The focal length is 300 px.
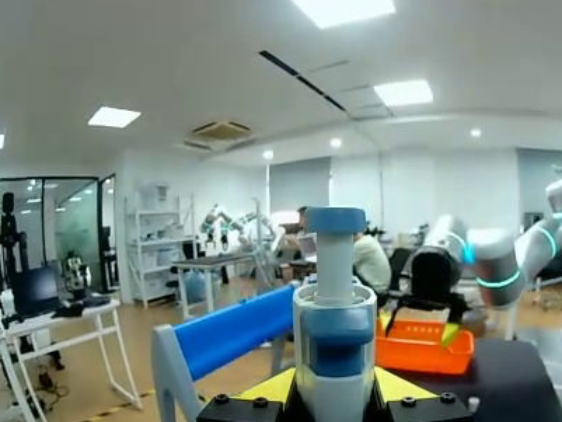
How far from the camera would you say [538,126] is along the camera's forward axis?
9.630 feet

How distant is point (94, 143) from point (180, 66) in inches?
104.36

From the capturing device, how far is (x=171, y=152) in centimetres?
522.9

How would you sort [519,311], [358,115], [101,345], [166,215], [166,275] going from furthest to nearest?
[166,215] > [166,275] > [358,115] > [519,311] > [101,345]

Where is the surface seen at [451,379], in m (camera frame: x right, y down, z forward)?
(0.393, 0.389, 0.530)

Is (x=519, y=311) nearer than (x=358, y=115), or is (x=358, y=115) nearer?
(x=519, y=311)

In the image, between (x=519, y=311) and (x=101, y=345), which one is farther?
(x=519, y=311)

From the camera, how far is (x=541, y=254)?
0.499m

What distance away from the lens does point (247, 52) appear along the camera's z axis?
2.333 meters

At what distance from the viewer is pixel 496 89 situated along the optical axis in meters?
2.484

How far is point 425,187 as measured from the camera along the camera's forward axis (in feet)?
16.256

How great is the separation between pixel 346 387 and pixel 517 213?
576.4cm

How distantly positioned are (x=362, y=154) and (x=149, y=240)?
4.156 m

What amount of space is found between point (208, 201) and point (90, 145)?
2618 mm

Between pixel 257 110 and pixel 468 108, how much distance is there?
2.771 meters

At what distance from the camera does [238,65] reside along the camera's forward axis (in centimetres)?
254.2

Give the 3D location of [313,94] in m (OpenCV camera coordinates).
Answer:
(0.330, -1.378, 3.305)

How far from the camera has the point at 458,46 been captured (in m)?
1.934

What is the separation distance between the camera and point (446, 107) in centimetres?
332.7

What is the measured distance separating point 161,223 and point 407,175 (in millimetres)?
4468

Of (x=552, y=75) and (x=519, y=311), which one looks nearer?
(x=552, y=75)

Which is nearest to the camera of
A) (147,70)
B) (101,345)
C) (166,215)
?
(101,345)

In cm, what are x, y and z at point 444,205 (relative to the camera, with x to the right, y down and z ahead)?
(294.1, -18.1, 482.4)
